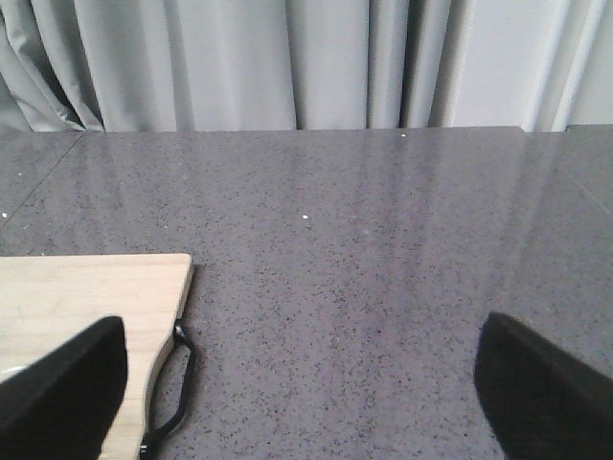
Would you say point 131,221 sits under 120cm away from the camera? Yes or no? yes
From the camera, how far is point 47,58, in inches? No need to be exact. 26
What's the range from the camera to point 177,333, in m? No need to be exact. 0.37
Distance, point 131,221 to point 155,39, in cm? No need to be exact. 30
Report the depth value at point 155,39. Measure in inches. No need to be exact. 26
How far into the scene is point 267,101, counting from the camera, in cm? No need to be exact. 70
